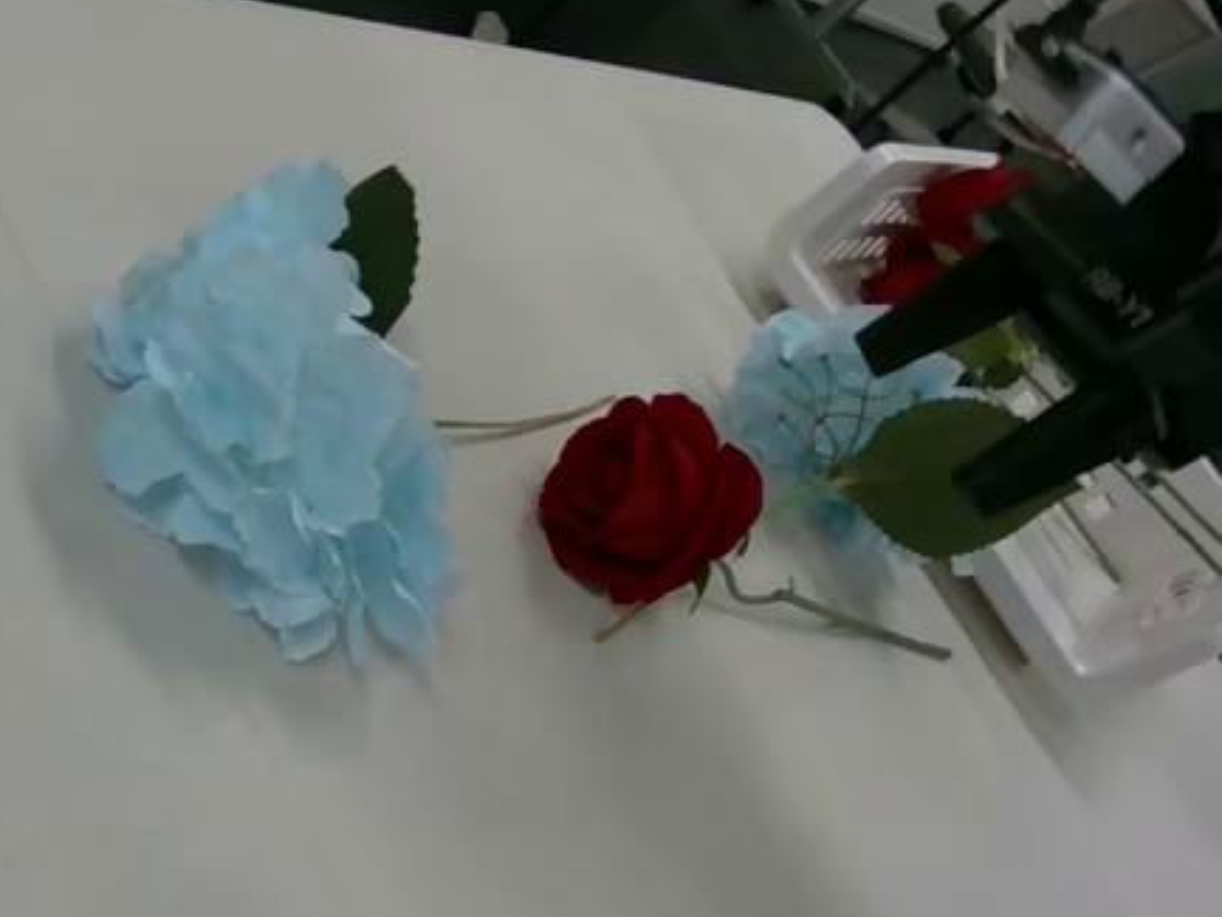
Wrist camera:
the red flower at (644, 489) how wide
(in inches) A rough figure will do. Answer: 3
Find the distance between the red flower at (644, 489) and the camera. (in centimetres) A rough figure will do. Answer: 44
